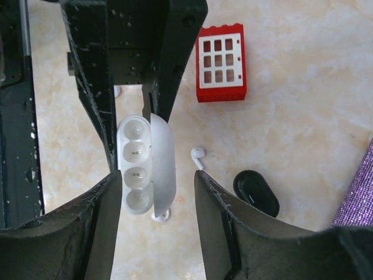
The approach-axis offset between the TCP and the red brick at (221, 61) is 21.3 cm.
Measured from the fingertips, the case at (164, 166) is 0.9 cm away.
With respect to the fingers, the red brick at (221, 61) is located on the right.
